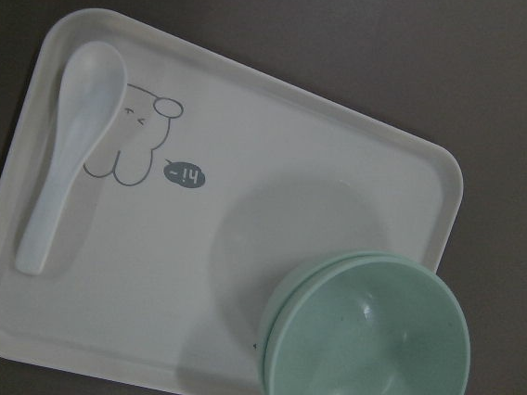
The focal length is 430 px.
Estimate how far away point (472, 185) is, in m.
0.345
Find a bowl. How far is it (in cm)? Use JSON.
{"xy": [373, 324], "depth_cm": 30.6}
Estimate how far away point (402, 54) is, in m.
0.318
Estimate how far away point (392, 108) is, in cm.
32.1
